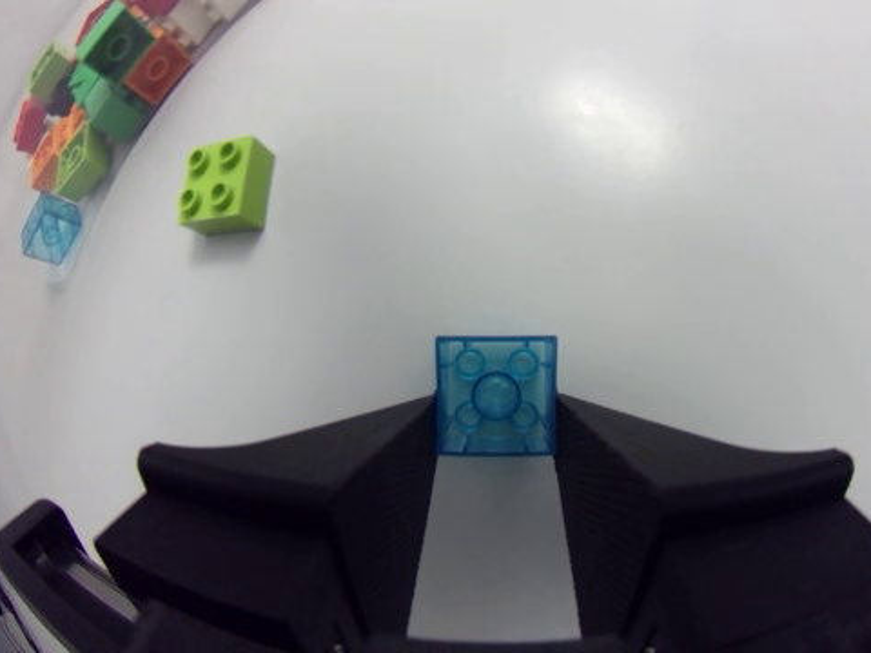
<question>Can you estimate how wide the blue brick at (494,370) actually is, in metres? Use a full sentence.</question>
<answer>The blue brick at (494,370) measures 0.03 metres across.</answer>
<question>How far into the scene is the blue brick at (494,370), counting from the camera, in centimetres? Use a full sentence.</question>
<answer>In this image, the depth of the blue brick at (494,370) is roughly 10 centimetres.</answer>
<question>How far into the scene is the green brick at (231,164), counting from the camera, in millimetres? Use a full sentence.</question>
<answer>The estimated depth of the green brick at (231,164) from the camera is 119 millimetres.</answer>
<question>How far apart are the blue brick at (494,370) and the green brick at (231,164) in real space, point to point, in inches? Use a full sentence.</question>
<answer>The segment joining the blue brick at (494,370) and the green brick at (231,164) has a length of 5 inches.</answer>
